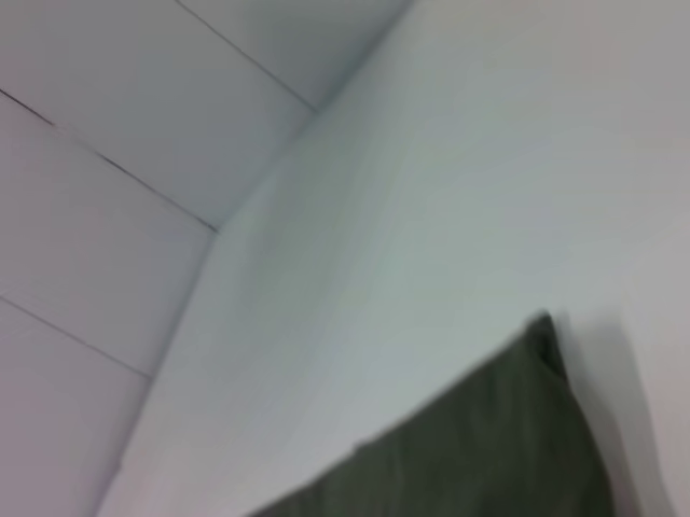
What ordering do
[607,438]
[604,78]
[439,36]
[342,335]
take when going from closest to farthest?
[607,438]
[604,78]
[342,335]
[439,36]

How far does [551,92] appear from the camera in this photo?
1.694ft

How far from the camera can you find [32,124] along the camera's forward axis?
4.179 feet

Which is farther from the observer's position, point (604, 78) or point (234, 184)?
point (234, 184)

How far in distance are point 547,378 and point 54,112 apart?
3.967 ft

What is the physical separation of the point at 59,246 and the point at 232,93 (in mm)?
422

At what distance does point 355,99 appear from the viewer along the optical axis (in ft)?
3.448

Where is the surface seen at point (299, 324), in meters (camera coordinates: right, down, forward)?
(-0.056, 0.069, 0.708)

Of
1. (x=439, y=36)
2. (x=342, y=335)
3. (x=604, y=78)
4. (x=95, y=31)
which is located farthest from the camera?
(x=95, y=31)

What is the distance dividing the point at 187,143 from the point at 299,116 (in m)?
0.241

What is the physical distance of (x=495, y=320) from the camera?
1.345ft

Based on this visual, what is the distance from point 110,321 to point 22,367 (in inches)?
6.91

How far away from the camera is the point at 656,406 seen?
284 mm

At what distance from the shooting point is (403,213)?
0.632 m

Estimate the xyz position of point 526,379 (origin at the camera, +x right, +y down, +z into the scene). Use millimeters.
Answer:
(93, 63, 349)

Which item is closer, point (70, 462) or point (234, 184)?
point (70, 462)

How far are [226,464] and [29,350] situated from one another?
585 millimetres

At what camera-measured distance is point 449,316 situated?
459mm

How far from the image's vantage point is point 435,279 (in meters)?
0.506

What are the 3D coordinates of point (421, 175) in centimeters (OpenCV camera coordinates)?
(6.9, -8.6, 64.8)

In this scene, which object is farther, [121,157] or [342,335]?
[121,157]

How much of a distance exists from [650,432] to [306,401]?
348mm

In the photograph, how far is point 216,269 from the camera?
124.7 centimetres
